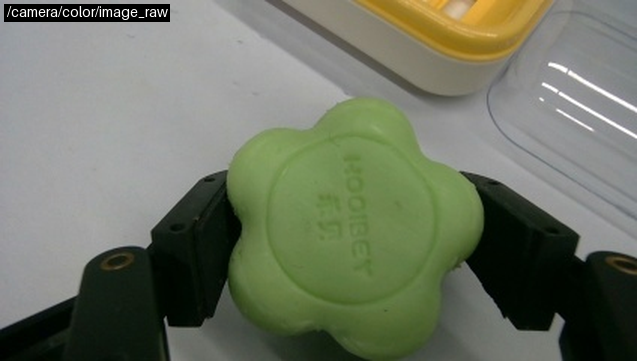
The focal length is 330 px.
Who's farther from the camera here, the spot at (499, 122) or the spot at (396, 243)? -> the spot at (499, 122)
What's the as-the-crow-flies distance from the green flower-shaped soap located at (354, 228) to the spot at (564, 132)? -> 12.1 cm
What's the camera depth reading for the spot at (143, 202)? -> 11.5 cm
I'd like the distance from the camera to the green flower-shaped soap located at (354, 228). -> 6.7 cm
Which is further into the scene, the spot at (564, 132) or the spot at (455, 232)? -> the spot at (564, 132)
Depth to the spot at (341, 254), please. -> 6.7 cm
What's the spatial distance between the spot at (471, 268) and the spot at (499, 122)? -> 6.6 cm
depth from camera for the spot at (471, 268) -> 10.5 cm
